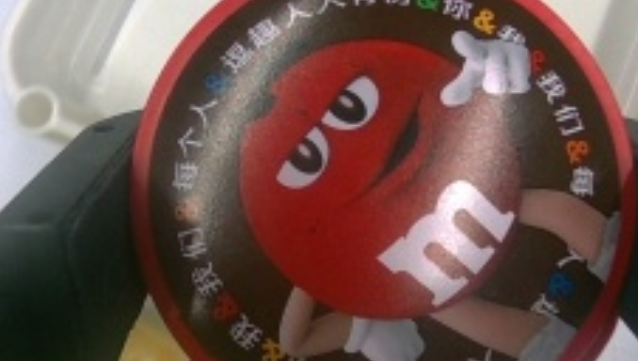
How far away does the surface at 199,54 sit from the point where this was shot? Tell me briefly.
Its depth is about 8.7 cm.
Could you estimate how far the surface at 258,266 is from the camera? Tell me briefly.
The surface at 258,266 sits about 8.7 cm away.
depth from camera for the surface at 509,212
Tell me briefly.
8.5 cm or so.
Could you estimate how far the surface at 69,221 is from the camera? Tell me briefly.
Close to 7.3 cm.
Determine whether the surface at 509,18 is positioned at a distance of less than 4 cm from the camera. True or false?
False.
Checking: how far is the surface at 159,263 from my camera right now? Tell me briefly.
It's roughly 8.8 cm from the lens.
Based on this photo, what's the distance between the surface at 509,212 and the surface at 199,54? Tell me briefly.
Approximately 4.9 cm.
Camera distance of the surface at 215,52? Tell me briefly.
8.7 cm, roughly.
